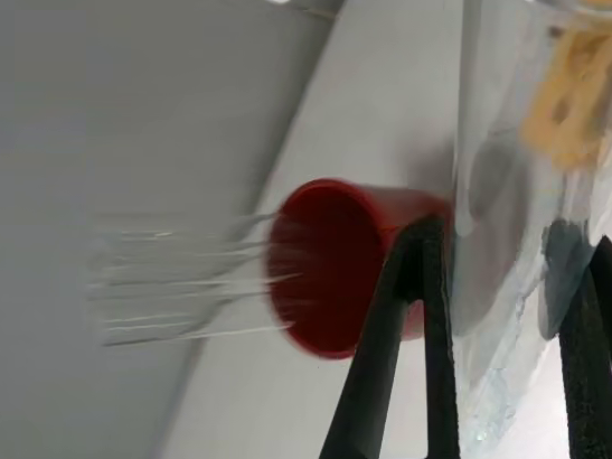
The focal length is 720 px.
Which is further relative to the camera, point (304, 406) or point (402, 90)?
point (304, 406)

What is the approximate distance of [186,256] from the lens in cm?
49.0

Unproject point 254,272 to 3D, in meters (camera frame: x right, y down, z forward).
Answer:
(-0.023, 0.021, 0.360)

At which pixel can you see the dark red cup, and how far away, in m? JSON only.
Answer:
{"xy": [321, 260], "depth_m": 0.372}

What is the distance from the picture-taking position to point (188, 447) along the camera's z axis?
0.552 m

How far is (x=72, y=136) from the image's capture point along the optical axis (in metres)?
0.396

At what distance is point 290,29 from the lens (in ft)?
1.449

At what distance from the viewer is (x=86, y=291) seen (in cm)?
45.6

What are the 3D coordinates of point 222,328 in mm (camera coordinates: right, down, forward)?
(-56, 70, 523)

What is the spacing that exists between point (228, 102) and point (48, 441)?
254mm

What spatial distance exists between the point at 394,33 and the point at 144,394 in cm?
30.9

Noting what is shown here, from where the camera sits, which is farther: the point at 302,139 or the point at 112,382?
the point at 112,382

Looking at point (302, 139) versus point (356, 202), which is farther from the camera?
point (302, 139)

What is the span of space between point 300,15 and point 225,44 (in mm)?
52

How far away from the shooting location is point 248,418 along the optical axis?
0.505 m

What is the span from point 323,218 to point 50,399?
0.238 meters

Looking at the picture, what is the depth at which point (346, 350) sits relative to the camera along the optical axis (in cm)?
33.3

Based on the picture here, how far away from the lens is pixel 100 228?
1.437 feet
